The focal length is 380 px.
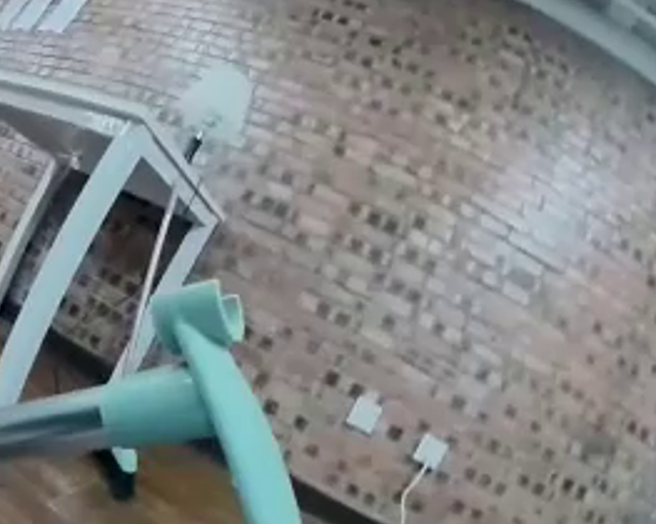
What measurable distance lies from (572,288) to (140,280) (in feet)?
4.968

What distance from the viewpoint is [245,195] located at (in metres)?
1.312

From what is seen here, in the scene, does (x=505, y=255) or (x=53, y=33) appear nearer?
(x=505, y=255)

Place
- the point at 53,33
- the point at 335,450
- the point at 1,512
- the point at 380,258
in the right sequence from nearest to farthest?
the point at 1,512
the point at 335,450
the point at 380,258
the point at 53,33

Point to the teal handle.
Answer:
(240, 462)

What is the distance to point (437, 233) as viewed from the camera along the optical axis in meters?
1.281

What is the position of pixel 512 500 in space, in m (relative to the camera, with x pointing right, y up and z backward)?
(0.641, -0.758, -1.032)

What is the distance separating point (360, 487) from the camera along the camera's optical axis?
104.3cm

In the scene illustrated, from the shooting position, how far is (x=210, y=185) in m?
1.324

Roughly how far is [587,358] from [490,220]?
58.9 centimetres

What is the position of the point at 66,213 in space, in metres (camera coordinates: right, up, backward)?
(-1.015, 0.234, -1.309)

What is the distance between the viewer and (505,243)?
50.23 inches

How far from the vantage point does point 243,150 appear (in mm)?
1360

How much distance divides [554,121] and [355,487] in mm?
1562

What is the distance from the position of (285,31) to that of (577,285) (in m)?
1.485

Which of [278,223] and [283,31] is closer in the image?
[278,223]

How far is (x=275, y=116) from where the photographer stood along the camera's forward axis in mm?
1398

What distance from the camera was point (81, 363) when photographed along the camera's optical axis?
44.77 inches
